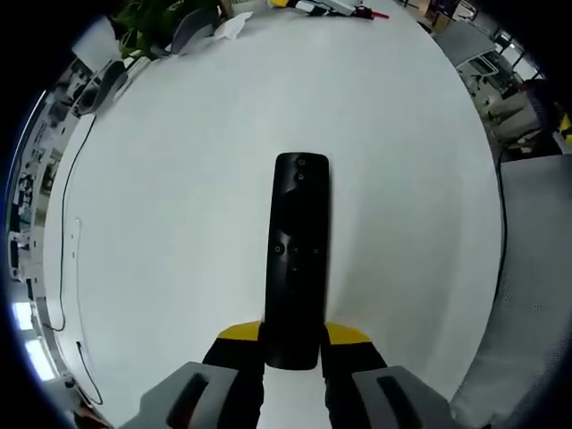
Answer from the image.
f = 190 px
Locate the long black remote control in 3D relative to the camera. Output x, y, z in centimetres, where the axes are x right, y down, z forward.
0.2, 1.5, 11.0
